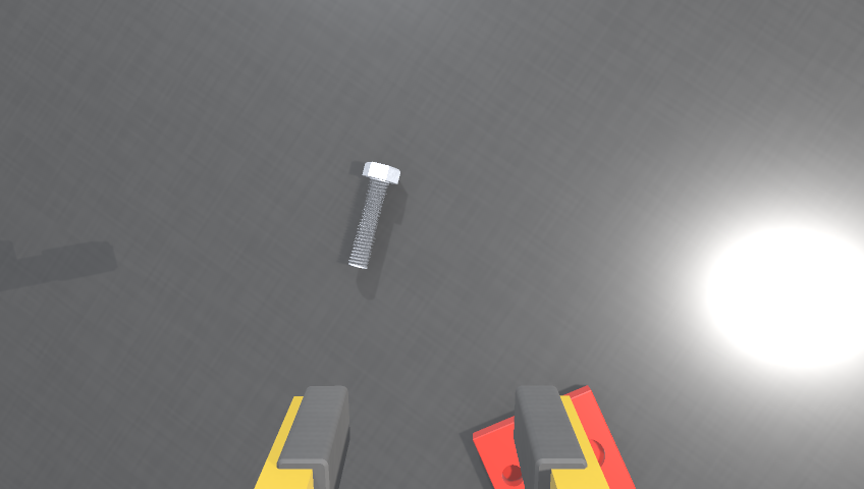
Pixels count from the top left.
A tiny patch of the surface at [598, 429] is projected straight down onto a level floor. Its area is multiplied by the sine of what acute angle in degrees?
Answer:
90
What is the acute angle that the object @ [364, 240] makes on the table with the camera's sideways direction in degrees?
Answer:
76
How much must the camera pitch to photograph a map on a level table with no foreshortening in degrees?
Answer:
5
